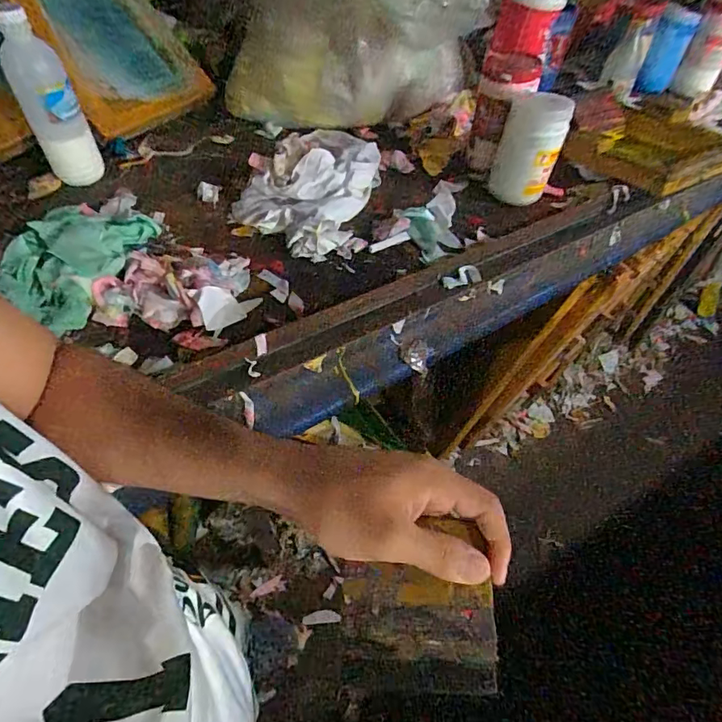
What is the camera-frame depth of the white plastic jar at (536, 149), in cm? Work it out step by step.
Edges: (548, 93), (511, 205)
Real size parallel to the image plane: about 19.8 cm
Apparent size = sqrt((548 - 511)^2 + (205 - 93)^2) = 118 px
Focal length: about 470 px
Distance from the camera = focal length * real size / apparent size = 470 * 19.8 / 118 = 78.9 cm
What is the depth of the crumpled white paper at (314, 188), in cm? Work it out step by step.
Edges: (232, 204), (367, 204)
Real size parallel to the image plane: about 23.0 cm
Apparent size = 367 - 232 = 135 px
Distance from the camera = focal length * real size / apparent size = 470 * 23.0 / 135 = 80.1 cm
